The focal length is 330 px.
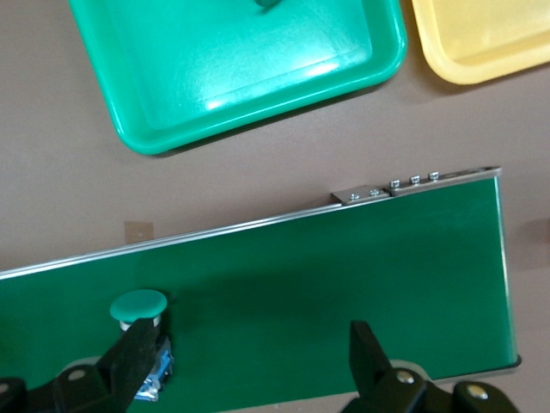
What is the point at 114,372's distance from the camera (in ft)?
0.372

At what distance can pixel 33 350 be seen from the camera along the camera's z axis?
272 mm

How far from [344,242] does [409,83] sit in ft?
0.509

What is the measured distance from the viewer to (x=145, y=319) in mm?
143

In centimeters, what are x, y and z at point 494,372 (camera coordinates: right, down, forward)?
(17.0, 12.8, 25.7)

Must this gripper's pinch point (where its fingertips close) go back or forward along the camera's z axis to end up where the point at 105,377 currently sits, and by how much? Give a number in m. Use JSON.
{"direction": "back", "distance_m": 0.052}

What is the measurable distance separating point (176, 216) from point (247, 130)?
107 millimetres

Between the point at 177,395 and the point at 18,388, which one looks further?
the point at 177,395

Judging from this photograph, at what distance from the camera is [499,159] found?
0.296 metres

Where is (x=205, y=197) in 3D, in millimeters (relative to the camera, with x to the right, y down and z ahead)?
(-68, -10, 316)

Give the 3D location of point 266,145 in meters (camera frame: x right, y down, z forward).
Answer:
(-0.010, -0.057, 0.305)

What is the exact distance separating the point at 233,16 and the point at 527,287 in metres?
0.369

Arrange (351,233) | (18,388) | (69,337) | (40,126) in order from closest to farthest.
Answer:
1. (18,388)
2. (351,233)
3. (69,337)
4. (40,126)

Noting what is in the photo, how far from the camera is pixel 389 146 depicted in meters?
0.299

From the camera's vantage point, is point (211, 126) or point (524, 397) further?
point (524, 397)

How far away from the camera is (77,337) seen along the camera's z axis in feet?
0.880

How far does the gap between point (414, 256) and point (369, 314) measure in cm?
5.6

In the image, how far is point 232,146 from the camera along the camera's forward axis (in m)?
0.306

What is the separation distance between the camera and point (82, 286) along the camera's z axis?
0.260m

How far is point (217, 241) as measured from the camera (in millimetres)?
248

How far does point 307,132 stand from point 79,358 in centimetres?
27.1

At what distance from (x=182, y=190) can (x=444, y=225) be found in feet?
0.743

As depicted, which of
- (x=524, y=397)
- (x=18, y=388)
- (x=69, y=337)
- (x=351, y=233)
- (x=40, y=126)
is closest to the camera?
(x=18, y=388)

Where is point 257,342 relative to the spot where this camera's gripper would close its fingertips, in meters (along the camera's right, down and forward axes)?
(-0.005, 0.046, 0.097)

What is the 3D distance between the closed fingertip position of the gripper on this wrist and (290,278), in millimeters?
90

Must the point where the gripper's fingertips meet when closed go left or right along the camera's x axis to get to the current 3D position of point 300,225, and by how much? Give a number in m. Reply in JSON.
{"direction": "right", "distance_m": 0.028}

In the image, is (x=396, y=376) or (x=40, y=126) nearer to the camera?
(x=396, y=376)
